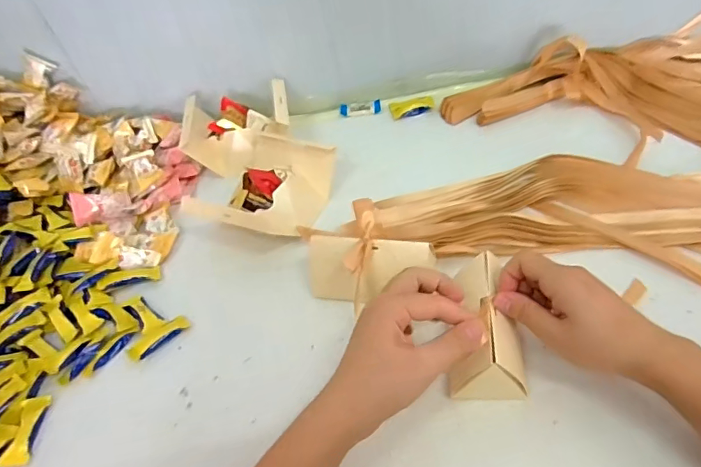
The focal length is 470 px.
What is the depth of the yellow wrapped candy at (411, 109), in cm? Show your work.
Edges: (389, 112), (434, 103)
Actual size: about 7.2 cm
Size in pixels = sqrt((434 - 389)^2 + (112 - 103)^2) = 46 px
Depth = focal length * actual size / size in pixels = 470 * 7.2 / 46 = 73.6 cm
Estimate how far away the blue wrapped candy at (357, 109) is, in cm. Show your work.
Edges: (338, 111), (381, 106)
Actual size: about 7.1 cm
Size in pixels = sqrt((381 - 338)^2 + (111 - 106)^2) = 43 px
Depth = focal length * actual size / size in pixels = 470 * 7.1 / 43 = 77.6 cm
